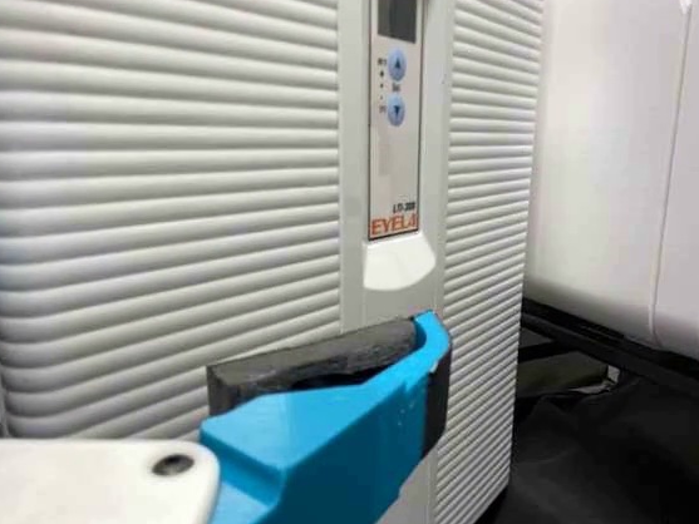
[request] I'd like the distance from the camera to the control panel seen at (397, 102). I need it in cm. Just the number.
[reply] 24.4
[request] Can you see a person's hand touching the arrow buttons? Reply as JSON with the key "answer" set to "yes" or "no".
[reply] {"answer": "no"}
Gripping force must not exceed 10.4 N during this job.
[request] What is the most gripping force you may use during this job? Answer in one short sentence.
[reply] I may use at most 10.4 N of gripping force.
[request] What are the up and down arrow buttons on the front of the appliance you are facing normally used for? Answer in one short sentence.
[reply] They are normally used to raise or lower a setting.
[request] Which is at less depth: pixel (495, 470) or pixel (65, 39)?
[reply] pixel (65, 39)
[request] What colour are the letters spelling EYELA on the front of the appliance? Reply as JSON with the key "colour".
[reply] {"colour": "orange-red"}
